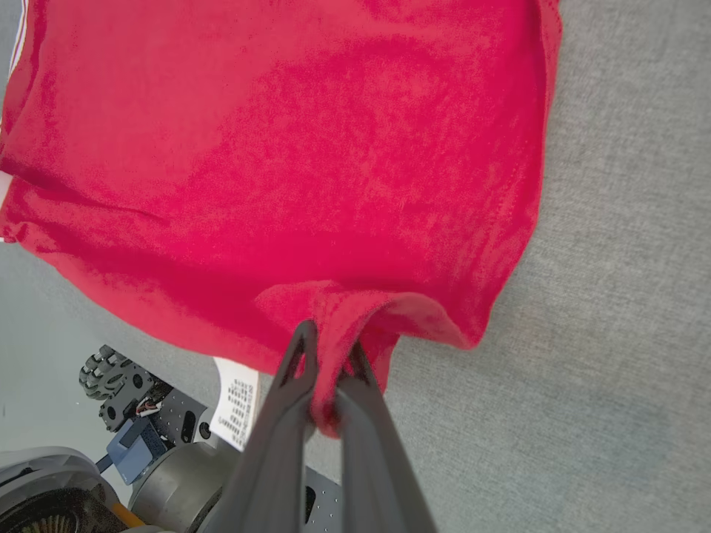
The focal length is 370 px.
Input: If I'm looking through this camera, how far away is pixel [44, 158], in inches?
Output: It's 9.5 inches away.
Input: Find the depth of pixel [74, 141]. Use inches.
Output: 9.3 inches.
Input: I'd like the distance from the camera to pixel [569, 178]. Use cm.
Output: Looks like 16.9 centimeters.
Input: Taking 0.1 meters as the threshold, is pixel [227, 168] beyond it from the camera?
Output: yes
